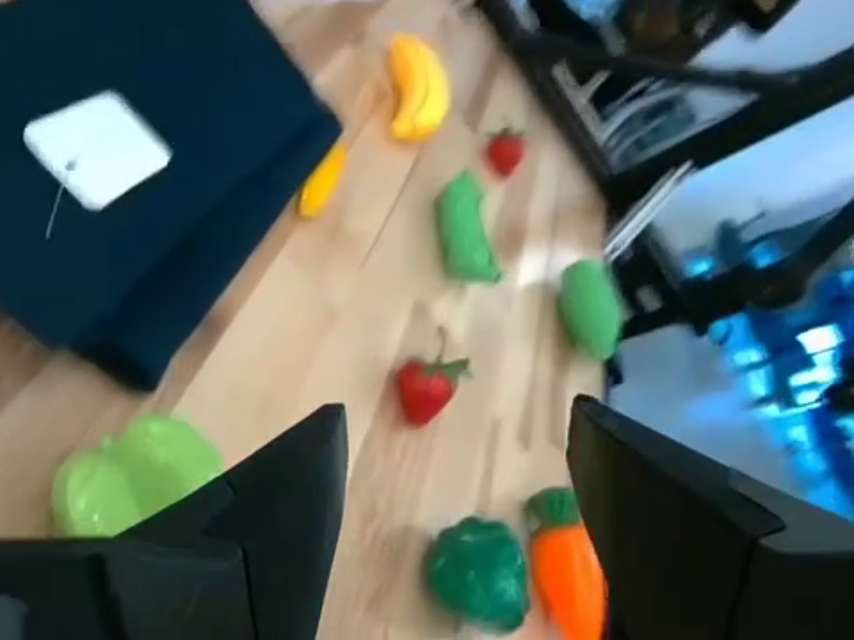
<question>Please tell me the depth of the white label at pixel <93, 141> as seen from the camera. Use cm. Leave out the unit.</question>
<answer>21.6</answer>
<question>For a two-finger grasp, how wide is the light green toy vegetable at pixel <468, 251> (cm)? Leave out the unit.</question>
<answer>3.0</answer>
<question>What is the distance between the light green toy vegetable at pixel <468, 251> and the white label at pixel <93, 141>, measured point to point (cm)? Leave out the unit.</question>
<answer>23.2</answer>
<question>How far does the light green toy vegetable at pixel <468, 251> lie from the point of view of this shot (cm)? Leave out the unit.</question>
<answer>38.2</answer>
